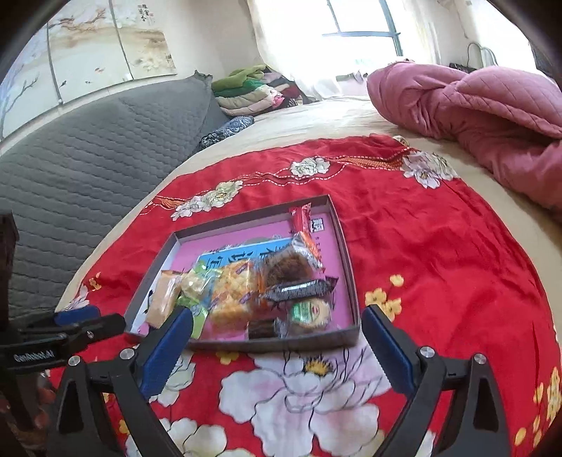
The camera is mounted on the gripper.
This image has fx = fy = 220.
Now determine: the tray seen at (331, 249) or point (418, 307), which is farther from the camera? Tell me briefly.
The tray seen at (331, 249).

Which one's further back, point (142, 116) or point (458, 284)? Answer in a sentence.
It's point (142, 116).

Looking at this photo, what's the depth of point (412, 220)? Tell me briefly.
About 26.7 centimeters.

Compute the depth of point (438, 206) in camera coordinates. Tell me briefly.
27.3 centimeters or so.

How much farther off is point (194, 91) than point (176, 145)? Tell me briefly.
About 20.6 centimeters.

